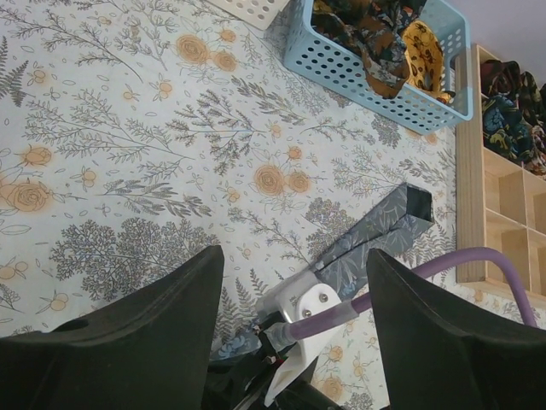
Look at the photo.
Prompt: Determine the left-right offset of the floral cloth at x=141, y=145 from the fingertips. (in centimeters)
Response: 16.6 left

Prompt: How far across, left or right, is the light-blue basket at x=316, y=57 from the jaws in centimeters?
Response: 2.1 right

Prompt: find the forward offset of the floral cloth at x=141, y=145 from the fingertips along the tool axis
(in centimeters) Digits only.
Response: 21.4

Prompt: Along the gripper's pointing direction, would the light-blue basket lie beyond a 60 cm advance? Reply YES or NO.
Response: NO

